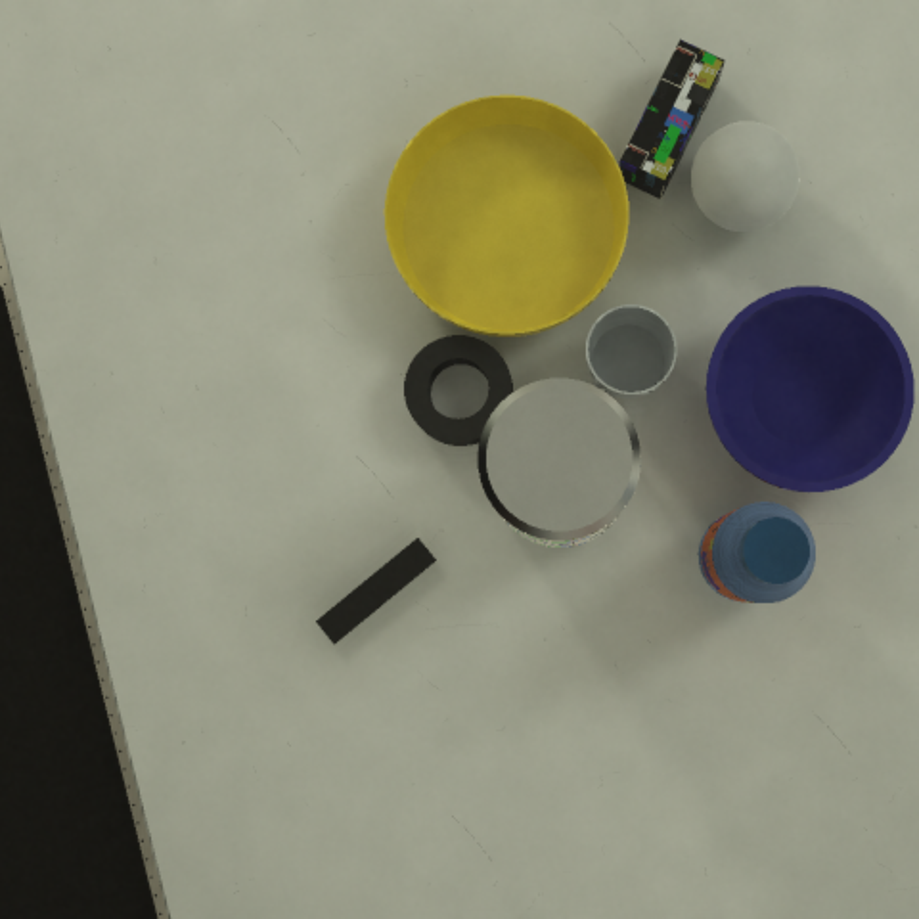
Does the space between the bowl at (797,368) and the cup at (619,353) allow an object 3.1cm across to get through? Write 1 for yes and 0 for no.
0
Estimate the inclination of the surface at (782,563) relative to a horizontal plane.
0 degrees.
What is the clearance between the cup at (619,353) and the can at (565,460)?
1.2cm.
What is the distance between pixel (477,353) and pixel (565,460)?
12.1cm.
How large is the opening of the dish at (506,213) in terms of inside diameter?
12.5cm.
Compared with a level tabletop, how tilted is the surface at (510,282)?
0 degrees.
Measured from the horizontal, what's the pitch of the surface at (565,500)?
0 degrees.
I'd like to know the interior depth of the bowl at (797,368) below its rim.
3.4cm.
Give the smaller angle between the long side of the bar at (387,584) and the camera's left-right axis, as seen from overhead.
39 degrees.
